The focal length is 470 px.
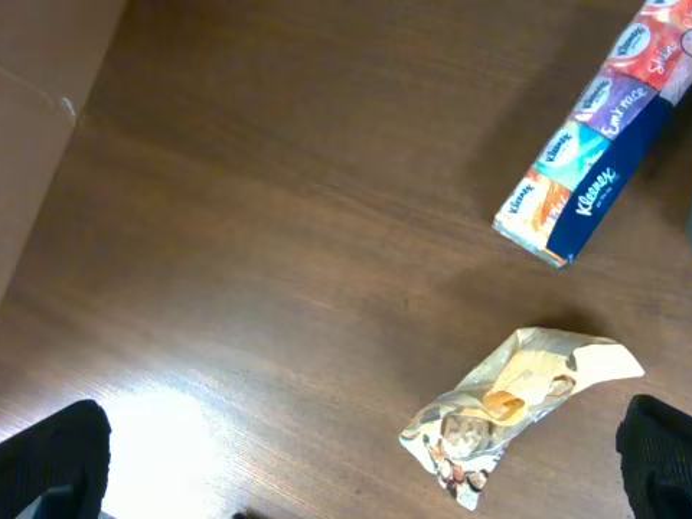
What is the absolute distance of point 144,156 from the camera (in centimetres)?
55.1

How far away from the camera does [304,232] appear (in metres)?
0.488

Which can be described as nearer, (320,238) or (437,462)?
(437,462)

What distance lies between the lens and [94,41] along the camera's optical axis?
574mm

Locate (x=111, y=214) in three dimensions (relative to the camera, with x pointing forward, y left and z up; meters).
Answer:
(0.552, 0.264, 0.051)

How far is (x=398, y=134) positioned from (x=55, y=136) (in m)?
0.402

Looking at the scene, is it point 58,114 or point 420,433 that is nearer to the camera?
point 420,433

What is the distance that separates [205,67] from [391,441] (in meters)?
0.454

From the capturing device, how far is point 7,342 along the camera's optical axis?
564 millimetres

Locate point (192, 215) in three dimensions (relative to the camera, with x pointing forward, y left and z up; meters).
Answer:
(0.525, 0.165, 0.048)

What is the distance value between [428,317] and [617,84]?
0.260m

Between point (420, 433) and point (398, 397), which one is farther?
point (398, 397)

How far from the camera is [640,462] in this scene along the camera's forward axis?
3.36 inches

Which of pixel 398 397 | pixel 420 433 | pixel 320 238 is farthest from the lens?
pixel 320 238

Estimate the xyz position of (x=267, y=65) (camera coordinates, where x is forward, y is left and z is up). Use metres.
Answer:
(0.527, 0.086, 0.215)

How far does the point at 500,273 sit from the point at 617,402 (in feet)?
0.500

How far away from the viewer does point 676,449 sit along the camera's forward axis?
0.246ft

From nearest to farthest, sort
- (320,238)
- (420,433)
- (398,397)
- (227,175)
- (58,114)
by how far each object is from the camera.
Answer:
(420,433), (398,397), (320,238), (227,175), (58,114)

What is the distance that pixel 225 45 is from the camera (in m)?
0.544

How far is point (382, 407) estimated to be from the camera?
1.456ft

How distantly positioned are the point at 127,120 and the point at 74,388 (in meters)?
0.307

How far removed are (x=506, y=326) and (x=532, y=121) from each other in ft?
0.659

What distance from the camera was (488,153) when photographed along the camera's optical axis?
45.0 centimetres
